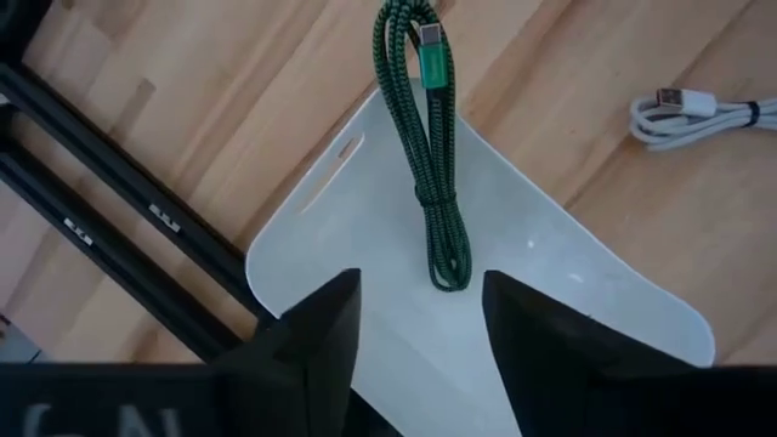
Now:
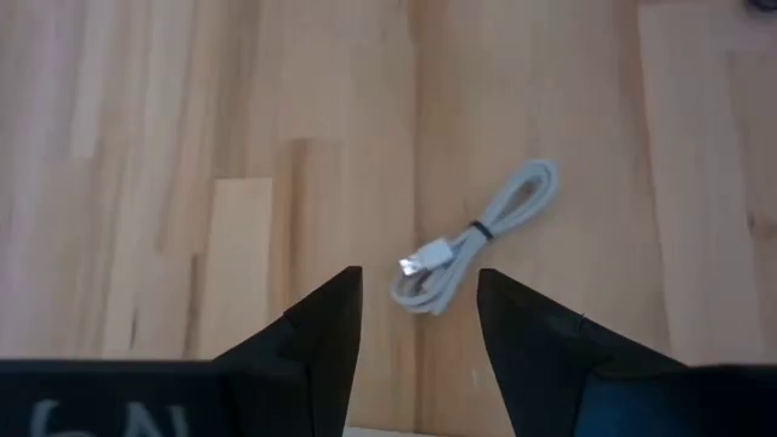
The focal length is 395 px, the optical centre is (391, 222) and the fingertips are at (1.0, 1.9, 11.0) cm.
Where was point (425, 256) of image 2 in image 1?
[687, 100]
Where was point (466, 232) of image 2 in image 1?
[739, 105]
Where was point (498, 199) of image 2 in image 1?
out of view
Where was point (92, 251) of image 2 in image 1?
out of view
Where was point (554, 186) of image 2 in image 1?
out of view
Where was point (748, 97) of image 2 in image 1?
out of view
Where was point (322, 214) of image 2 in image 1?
out of view
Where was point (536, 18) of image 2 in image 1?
out of view
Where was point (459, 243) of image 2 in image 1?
[726, 109]
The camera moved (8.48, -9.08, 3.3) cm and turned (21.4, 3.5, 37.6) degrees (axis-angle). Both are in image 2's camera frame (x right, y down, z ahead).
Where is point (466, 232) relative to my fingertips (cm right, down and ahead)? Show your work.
Match in image 1: (739, 105)
Lens distortion: small
With the camera's turn undone = (739, 105) rotated by (-21.4, -3.5, -37.6) degrees = (586, 97)
Disparity in y = 97 - 232 = -135 px
Pixels from centre = 97 - 222 = -125 px
Depth = (focal length · move down - pixels from centre · move ahead) / disparity = (395 · (-9.08) - (-125) · 3.3) / (-135) = (-3586.6 - (-412.5)) / (-135) = -3174.1 / (-135) = 23.5 cm
Right of the camera = (x - centre x) · depth / focal length = (466 - 391) · 23.5 / 395 = 4.5 cm
Down from the camera = (y - centre y) · depth / focal length = (232 - 222) · 23.5 / 395 = 0.6 cm
Offset = (right, down, depth) - fingertips = (4.5, 0.6, 23.5) - (1.0, 1.9, 11.0) = (3.5, -1.3, 12.5) cm
If I closed now, would that point be between the fingertips? no
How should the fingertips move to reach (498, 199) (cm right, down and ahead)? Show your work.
Match in image 1: out of view, so can't triangulate
Depth ≈ 23.0 cm
Right of the camera = (x - centre x) · depth / focal length = (498 - 391) · 23.0 / 395 = 6.2 cm
Down from the camera = (y - centre y) · depth / focal length = (199 - 222) · 23.0 / 395 = -1.3 cm
Offset = (right, down, depth) - fingertips = (6.2, -1.3, 23.0) - (1.0, 1.9, 11.0) = (5.2, -3.2, 12.0) cm
If I closed now, would that point be between the fingertips? no
